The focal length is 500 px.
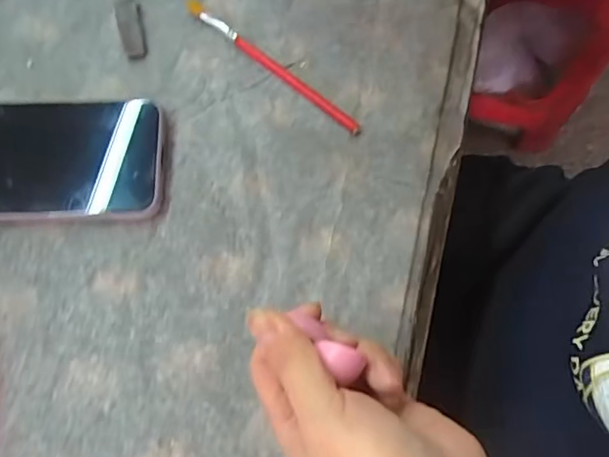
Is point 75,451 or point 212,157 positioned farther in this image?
point 212,157

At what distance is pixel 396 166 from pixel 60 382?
0.224 m

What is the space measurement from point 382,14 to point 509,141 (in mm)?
938

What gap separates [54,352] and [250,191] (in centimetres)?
14.0

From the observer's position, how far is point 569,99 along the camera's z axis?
1.000 m

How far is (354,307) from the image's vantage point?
27.8cm

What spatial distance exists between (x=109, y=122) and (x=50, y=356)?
140mm

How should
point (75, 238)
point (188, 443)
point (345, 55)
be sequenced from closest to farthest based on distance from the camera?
point (188, 443), point (75, 238), point (345, 55)

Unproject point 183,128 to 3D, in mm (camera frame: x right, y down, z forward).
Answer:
(-75, -62, 309)

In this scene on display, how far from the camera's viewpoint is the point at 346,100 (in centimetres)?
31.2

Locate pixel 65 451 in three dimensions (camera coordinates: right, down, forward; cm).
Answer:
(-12.4, 11.6, 25.6)

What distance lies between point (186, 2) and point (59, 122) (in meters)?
0.117

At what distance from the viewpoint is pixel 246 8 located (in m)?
0.337

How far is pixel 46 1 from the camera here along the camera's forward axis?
0.335 m

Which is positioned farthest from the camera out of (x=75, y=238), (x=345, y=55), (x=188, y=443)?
(x=345, y=55)

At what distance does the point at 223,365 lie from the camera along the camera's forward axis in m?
0.267

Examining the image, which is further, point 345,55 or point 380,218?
point 345,55

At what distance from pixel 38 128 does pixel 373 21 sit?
0.733ft

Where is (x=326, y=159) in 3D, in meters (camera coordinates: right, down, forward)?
(0.013, -0.041, 0.301)

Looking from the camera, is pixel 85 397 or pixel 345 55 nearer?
pixel 85 397

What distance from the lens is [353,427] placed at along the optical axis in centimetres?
17.7

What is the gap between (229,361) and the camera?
0.880 feet

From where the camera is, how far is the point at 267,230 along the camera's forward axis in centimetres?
28.9
